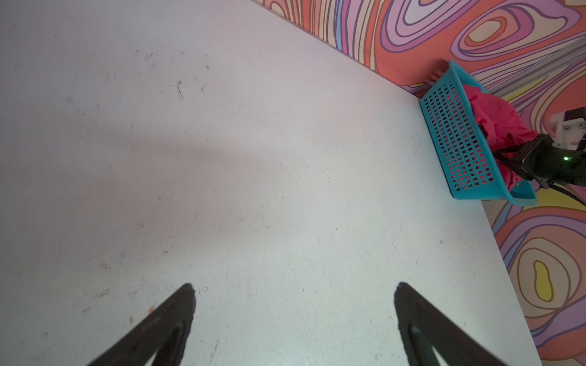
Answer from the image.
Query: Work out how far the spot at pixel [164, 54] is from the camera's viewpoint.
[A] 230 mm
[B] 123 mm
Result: A
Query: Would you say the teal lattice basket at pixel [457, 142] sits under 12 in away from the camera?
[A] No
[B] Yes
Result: A
